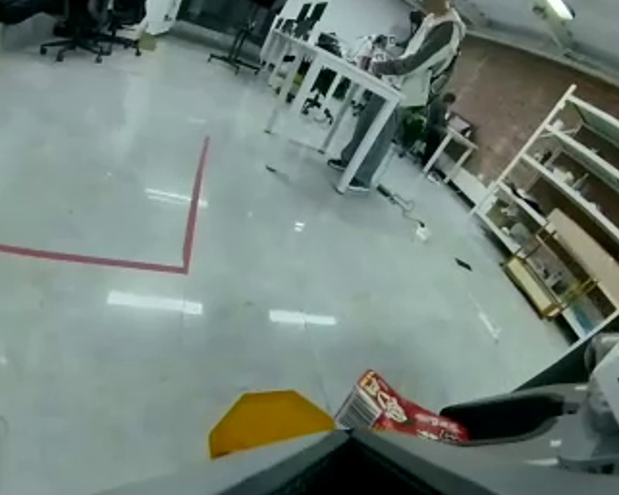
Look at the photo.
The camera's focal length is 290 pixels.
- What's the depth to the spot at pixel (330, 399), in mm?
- 773 mm
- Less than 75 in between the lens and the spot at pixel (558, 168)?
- no
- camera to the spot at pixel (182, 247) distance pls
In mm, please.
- 1021 mm
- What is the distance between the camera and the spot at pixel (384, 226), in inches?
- 75.8 in
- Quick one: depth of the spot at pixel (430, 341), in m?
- 1.173 m
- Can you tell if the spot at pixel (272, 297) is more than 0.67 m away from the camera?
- yes
